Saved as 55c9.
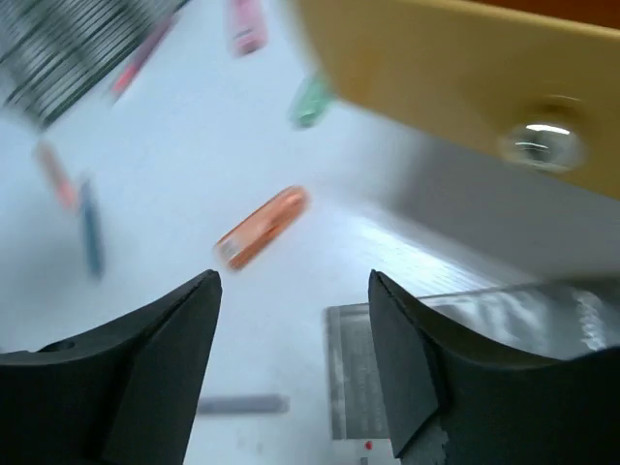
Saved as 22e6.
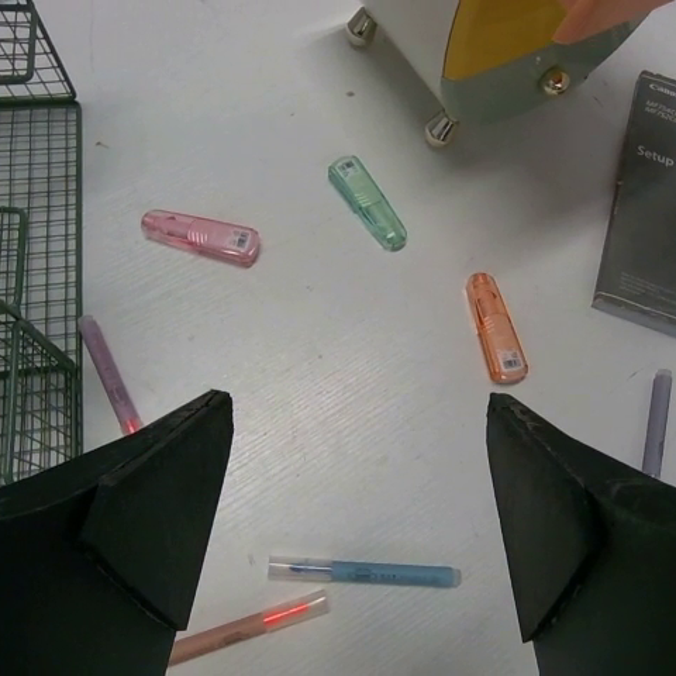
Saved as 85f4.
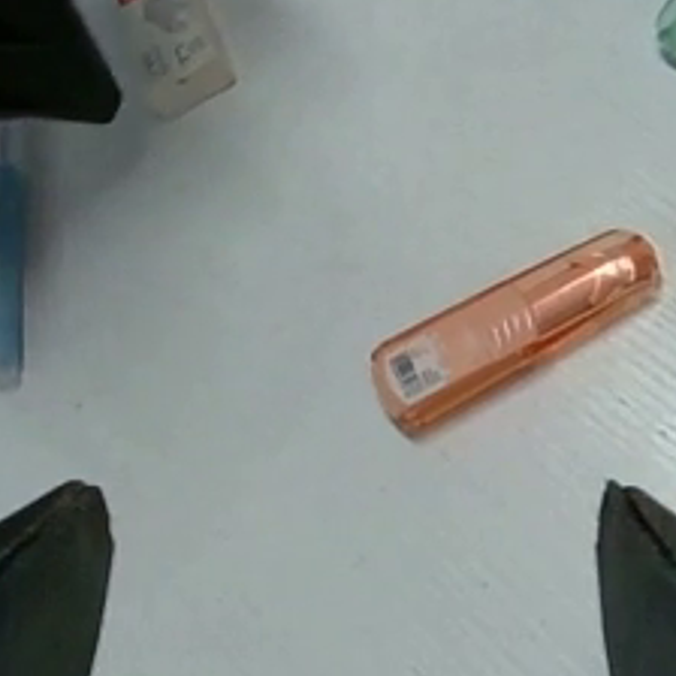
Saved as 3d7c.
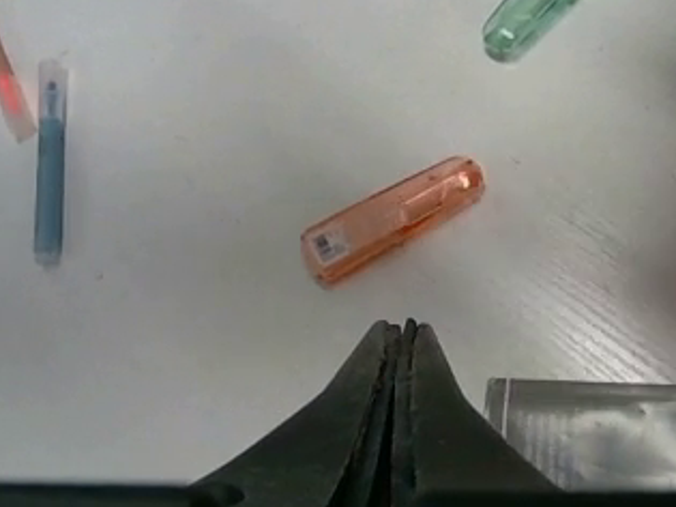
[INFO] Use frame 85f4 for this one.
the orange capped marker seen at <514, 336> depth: 32.4cm
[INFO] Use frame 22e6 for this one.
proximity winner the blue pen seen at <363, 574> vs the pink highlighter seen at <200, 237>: the blue pen
